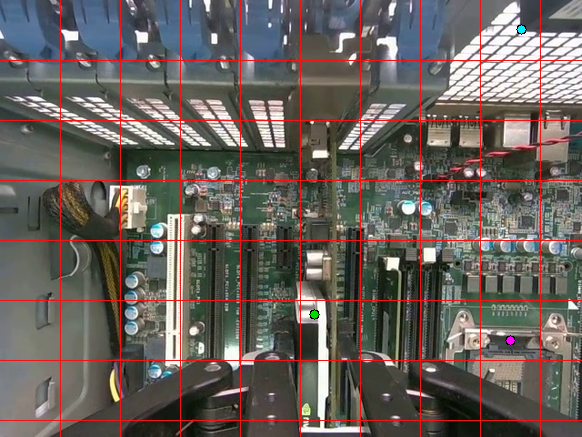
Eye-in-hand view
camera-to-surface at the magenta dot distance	212 mm
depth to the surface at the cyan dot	88 mm
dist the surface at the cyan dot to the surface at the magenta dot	187 mm
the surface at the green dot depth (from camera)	140 mm
